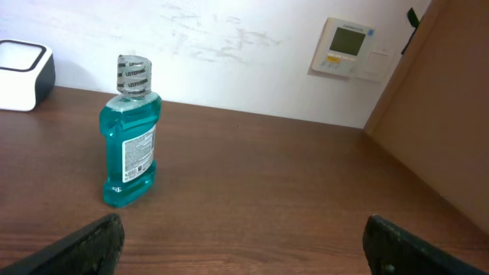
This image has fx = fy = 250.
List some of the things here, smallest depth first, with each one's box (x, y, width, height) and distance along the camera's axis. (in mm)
- teal mouthwash bottle: [99, 55, 63, 152], 249 mm
- white and black device: [0, 40, 55, 71], 414 mm
- white wall thermostat: [312, 18, 79, 62], 621 mm

